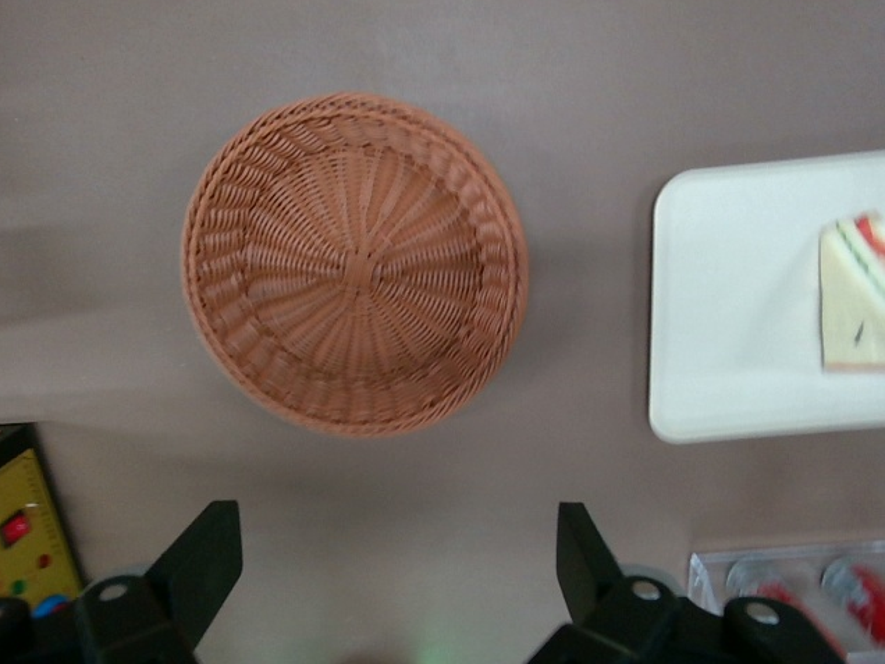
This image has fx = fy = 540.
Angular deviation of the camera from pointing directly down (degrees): 18 degrees
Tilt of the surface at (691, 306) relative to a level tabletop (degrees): 0 degrees
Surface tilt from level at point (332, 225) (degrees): 2 degrees
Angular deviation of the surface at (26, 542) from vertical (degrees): 1 degree
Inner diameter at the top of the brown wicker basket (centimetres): 27.3 cm
